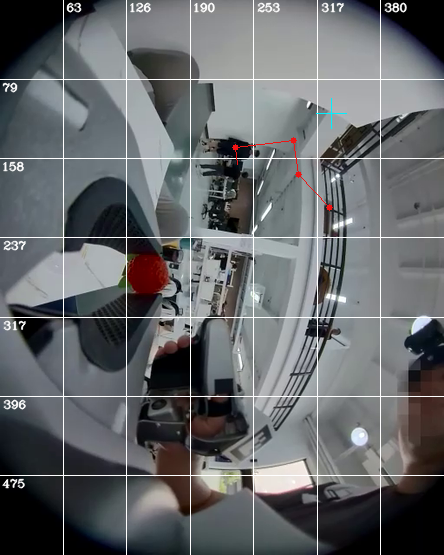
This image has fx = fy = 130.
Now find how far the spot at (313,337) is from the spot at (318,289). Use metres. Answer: 1.11 m.
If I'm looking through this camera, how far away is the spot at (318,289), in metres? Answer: 2.48 m.
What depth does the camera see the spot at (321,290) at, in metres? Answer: 2.48 m.
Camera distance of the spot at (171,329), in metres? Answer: 2.46 m.
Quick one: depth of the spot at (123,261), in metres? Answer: 0.42 m.
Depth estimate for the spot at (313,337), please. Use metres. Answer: 2.48 m.
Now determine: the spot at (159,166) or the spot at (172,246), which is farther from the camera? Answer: The spot at (172,246).
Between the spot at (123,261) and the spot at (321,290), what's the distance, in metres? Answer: 3.28 m.
